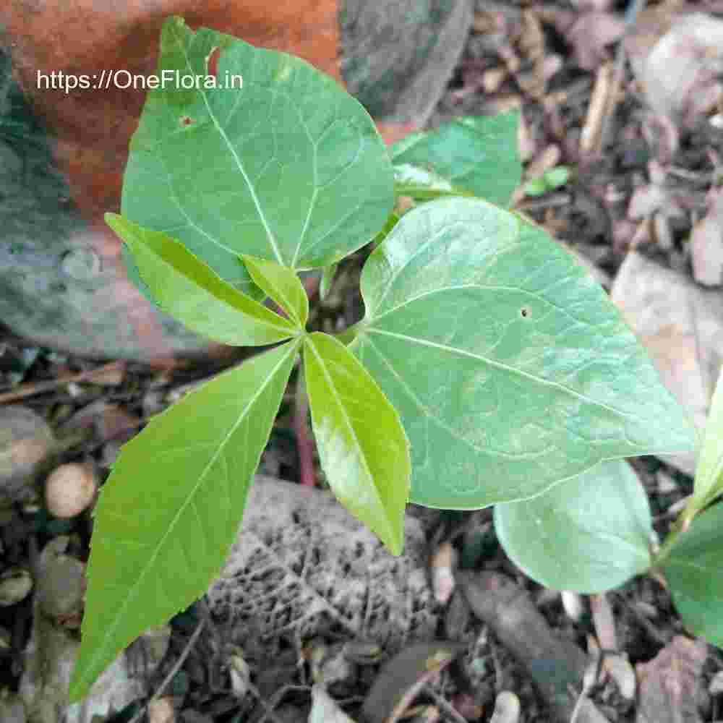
Input: Which one is deeper in the image, the dead leaf fragment seen at (443, 572) or the green leaflet seen at (174, 505)?
Output: dead leaf fragment
Input: Which object lies further away from the lens, the small stone seen at (70, 489) or the spot at pixel (558, 445)?
Output: small stone seen at (70, 489)
Input: Is the spot at pixel (675, 28) less than 20 in from the camera? Yes or no?
Output: yes
Input: Distance of the spot at pixel (635, 546) from camera < 16 in? Yes or no?
Output: yes
Input: What's the distance to the spot at pixel (523, 610) from the camera position (inches)? Number only.
Output: 8.6
Input: The dead leaf fragment seen at (443, 572) to the green leaflet seen at (174, 505), how far (inches)? Number only.
Output: 2.8
